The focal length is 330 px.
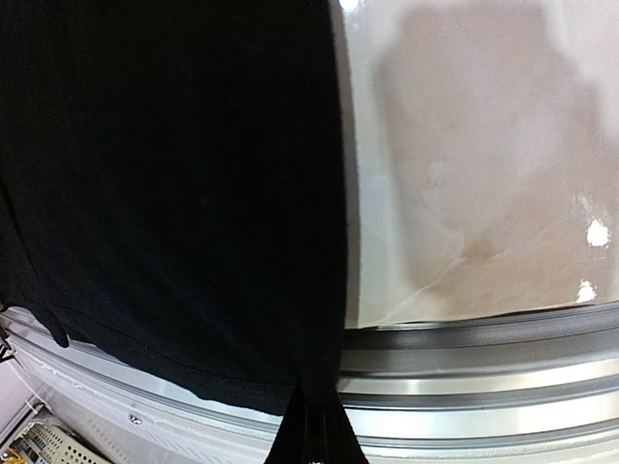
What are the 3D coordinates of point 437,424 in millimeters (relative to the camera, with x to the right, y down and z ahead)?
(42, 64, 90)

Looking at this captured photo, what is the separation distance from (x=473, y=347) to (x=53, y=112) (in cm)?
12.9

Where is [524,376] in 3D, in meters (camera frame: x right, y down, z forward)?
(0.058, 0.040, 0.071)

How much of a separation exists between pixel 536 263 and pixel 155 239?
8.8 centimetres

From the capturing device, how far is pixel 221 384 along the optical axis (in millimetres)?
105

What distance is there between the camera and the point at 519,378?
72 mm

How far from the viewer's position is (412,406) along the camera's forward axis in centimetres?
8.9

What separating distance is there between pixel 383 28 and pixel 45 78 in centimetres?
8.9

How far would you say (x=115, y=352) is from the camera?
0.12 metres

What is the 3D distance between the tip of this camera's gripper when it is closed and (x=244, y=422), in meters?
0.06

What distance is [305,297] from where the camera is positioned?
7.3 cm

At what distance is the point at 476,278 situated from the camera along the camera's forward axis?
6.3 cm

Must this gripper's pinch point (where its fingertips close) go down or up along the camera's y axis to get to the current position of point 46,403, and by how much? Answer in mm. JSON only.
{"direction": "down", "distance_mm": 299}

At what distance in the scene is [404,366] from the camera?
81 millimetres

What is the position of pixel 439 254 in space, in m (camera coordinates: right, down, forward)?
(0.026, 0.005, 0.063)

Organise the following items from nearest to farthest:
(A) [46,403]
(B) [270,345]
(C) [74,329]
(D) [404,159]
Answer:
(D) [404,159] < (B) [270,345] < (C) [74,329] < (A) [46,403]

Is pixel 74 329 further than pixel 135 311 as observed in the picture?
Yes

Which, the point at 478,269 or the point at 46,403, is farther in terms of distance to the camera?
the point at 46,403

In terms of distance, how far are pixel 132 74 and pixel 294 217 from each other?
0.151ft

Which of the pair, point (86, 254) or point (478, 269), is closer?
point (478, 269)

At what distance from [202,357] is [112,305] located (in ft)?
0.13

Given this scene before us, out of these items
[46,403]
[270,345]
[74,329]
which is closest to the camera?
[270,345]

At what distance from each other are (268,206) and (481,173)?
0.04 metres

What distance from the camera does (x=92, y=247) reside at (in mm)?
90

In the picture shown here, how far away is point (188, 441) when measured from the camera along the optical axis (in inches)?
6.54

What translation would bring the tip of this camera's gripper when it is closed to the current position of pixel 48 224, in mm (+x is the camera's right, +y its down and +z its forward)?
(-98, -55, 2)

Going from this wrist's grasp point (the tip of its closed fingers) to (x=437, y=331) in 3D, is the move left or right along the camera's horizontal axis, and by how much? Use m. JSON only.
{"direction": "right", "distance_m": 0.029}
